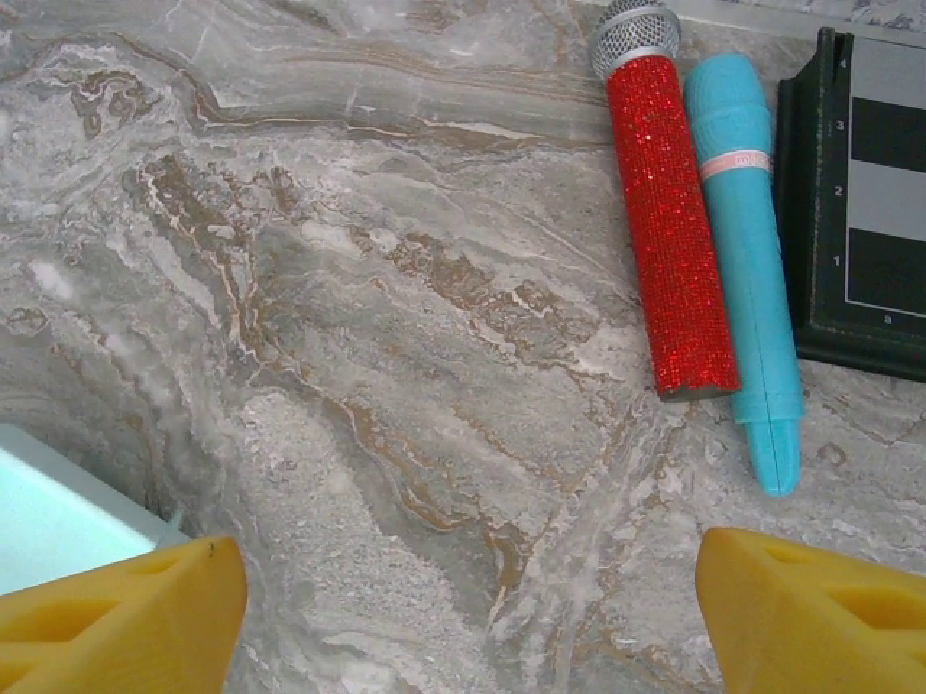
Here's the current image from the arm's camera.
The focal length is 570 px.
Which side of the image would the red glitter microphone move toward on its way to the checkerboard at (868, 204), the left or the right?
1: left
2: right
2
which way vertically in the image should the gripper go to back away from the checkerboard at (868, 204), down or up?
1: up
2: down
2
